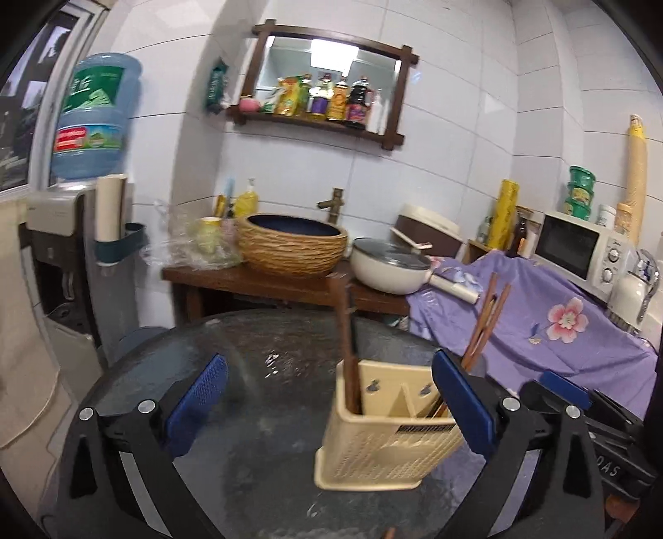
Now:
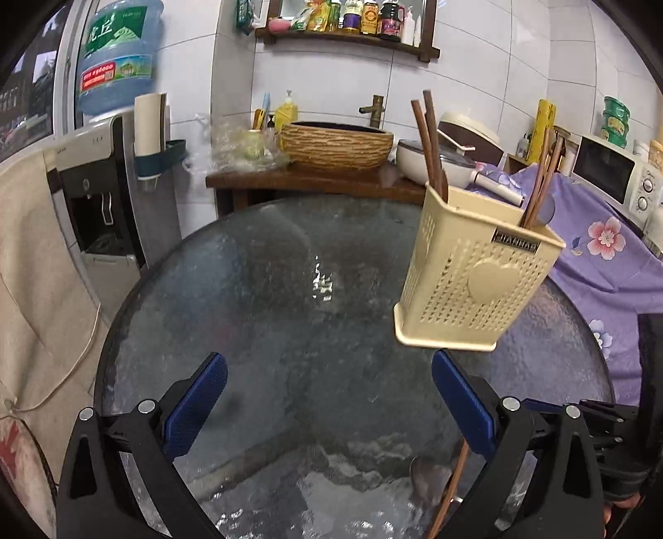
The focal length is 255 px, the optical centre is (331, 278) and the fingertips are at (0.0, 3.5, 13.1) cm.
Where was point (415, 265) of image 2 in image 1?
[329, 434]
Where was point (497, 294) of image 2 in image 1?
[410, 459]
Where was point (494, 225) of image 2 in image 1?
[397, 424]
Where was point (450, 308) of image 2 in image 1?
[362, 469]
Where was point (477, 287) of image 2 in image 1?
[386, 458]
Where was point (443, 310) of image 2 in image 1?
[355, 471]
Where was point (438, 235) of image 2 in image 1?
[340, 433]
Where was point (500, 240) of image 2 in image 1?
[407, 430]
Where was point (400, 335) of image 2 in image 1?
[319, 481]
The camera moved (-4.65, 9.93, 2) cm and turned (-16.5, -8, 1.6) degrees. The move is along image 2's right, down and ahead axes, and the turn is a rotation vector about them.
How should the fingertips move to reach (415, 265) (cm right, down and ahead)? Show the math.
In image 1: (329, 434)
Lens distortion: too large to triangulate
Estimated depth ≈ 23.8 cm
Right of the camera ≈ 8.2 cm
Down from the camera ≈ -1.3 cm
From the fingertips = (right, down, depth) - fingertips = (8.2, -1.3, 23.8) - (0.0, 3.5, 13.1) = (8.2, -4.8, 10.7) cm
Between the fingers? no
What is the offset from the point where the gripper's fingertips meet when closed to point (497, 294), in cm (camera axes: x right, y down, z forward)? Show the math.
In image 1: (410, 459)
Lens distortion: too large to triangulate
Estimated depth ≈ 20.4 cm
Right of the camera ≈ 15.7 cm
Down from the camera ≈ 1.5 cm
From the fingertips = (right, down, depth) - fingertips = (15.7, 1.5, 20.4) - (0.0, 3.5, 13.1) = (15.7, -2.0, 7.3) cm
Between the fingers? no
